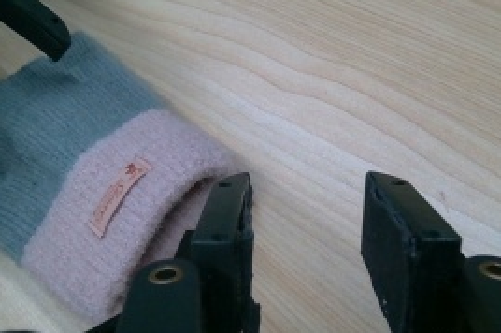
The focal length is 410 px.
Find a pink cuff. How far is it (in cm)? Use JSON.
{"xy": [86, 264], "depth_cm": 14.9}
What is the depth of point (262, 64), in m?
0.221
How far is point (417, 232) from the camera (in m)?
0.072
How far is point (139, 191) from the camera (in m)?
0.148
